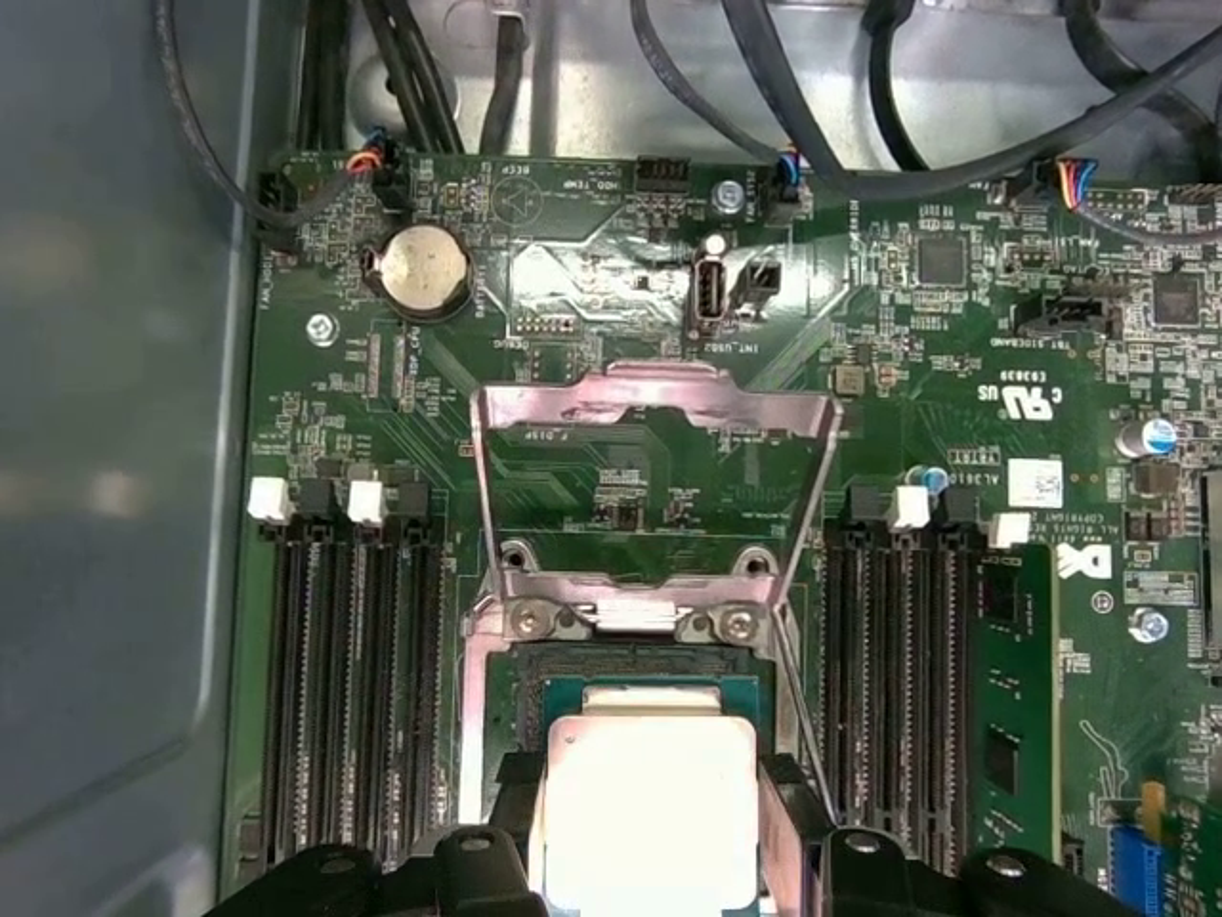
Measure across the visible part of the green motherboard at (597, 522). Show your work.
Actual span ≈ 21.9 cm
Edges: (251, 522), (1207, 522)
Span in pixels = 1207 − 251 = 956 px
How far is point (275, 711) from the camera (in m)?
0.17
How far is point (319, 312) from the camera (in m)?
0.18
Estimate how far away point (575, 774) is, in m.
0.15
